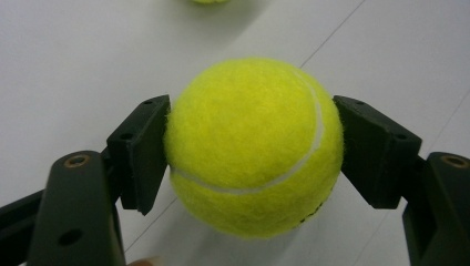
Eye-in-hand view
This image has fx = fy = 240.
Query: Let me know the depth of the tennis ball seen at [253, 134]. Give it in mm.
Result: 76 mm
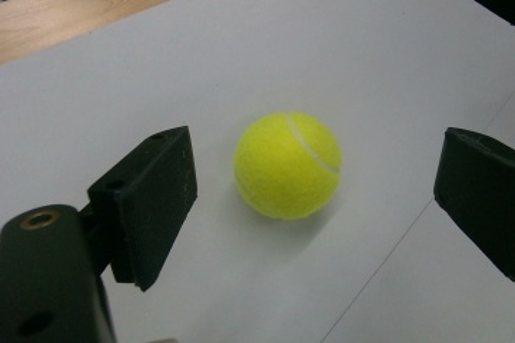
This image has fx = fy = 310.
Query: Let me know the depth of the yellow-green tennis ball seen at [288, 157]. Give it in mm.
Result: 167 mm
